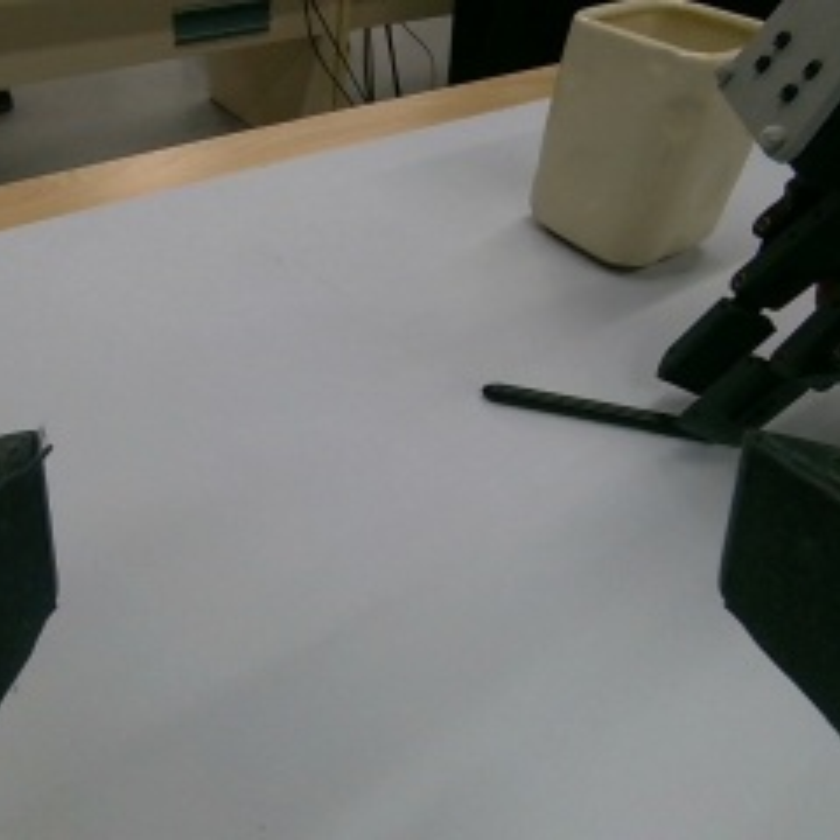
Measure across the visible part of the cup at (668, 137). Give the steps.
Real size ≈ 9.5 cm
Endpoints: (552, 111), (747, 155)
Size in pixels = sqrt((747 - 552)^2 + (155 - 111)^2) = 200 px
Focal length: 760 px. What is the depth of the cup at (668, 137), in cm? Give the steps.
Distance from the camera = focal length * real size / size in pixels = 760 * 9.5 / 200 = 36.1 cm
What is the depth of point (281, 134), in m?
0.549
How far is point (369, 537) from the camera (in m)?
0.259
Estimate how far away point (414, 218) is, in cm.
42.4
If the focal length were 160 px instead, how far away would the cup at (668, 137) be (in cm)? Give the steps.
Distance from the camera = focal length * real size / size in pixels = 160 * 9.5 / 200 = 7.6 cm
